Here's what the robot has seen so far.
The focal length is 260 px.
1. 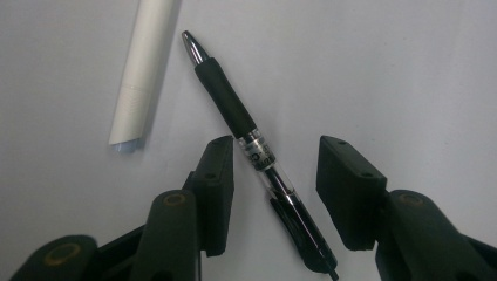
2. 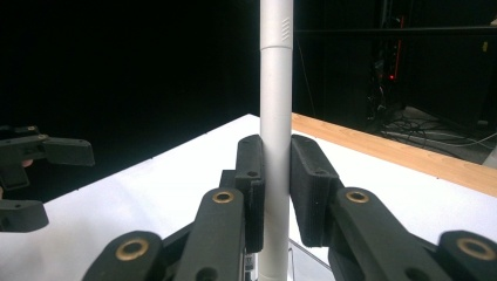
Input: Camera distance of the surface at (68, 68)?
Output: 744 mm
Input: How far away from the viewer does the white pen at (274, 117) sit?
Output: 86 mm
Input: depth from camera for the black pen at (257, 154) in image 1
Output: 125 mm
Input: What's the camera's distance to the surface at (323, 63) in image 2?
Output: 1545 mm
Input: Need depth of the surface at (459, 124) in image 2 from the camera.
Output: 1599 mm
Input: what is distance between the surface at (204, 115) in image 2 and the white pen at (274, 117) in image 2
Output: 1071 mm
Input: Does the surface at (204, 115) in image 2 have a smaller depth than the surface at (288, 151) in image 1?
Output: No
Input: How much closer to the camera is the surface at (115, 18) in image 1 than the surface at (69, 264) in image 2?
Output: 177 mm
